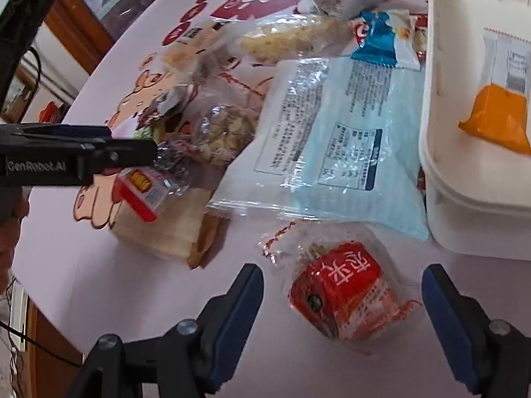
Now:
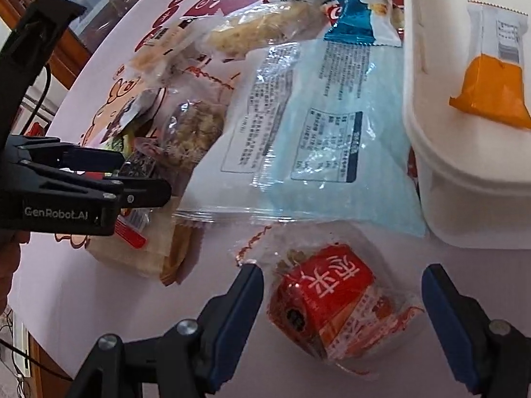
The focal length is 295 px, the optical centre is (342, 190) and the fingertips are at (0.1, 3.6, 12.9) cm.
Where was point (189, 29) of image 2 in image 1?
[222, 32]
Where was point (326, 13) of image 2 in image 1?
[352, 30]
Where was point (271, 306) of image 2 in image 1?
[292, 290]
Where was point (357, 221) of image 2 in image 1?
[371, 223]
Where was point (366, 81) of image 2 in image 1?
[387, 101]
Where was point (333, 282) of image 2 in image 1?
[348, 273]
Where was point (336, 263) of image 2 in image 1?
[351, 257]
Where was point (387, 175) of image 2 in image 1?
[399, 186]
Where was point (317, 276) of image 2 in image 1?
[335, 266]
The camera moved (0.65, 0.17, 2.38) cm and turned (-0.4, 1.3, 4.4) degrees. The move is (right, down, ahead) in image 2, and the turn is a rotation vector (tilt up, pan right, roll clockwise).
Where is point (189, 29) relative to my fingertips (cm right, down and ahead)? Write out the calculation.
In image 1: (222, 32)
Lens distortion: too large to triangulate
Depth ≈ 22.6 cm
Right of the camera ≈ -14.8 cm
Down from the camera ≈ -15.6 cm
From the fingertips = (right, down, depth) - fingertips = (-14.8, -15.6, 22.6) - (0.1, 3.6, 12.9) = (-14.9, -19.2, 9.7) cm
Is that point where the fingertips would close? no
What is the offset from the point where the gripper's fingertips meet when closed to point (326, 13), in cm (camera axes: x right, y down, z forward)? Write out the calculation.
In image 1: (352, 30)
Lens distortion: too large to triangulate
Depth ≈ 22.8 cm
Right of the camera ≈ -1.5 cm
Down from the camera ≈ -15.8 cm
From the fingertips = (right, down, depth) - fingertips = (-1.5, -15.8, 22.8) - (0.1, 3.6, 12.9) = (-1.6, -19.4, 9.9) cm
Is that point where the fingertips would close? no
